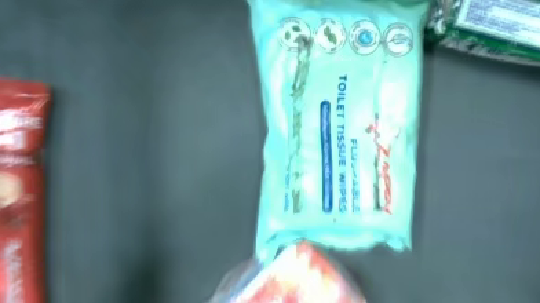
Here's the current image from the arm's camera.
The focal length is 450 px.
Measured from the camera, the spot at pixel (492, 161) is 21.9cm away.
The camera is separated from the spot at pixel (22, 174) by 22.8cm.
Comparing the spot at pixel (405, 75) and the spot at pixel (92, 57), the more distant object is the spot at pixel (92, 57).
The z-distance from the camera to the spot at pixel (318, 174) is 20.5cm.
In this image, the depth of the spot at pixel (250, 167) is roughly 23.4cm.
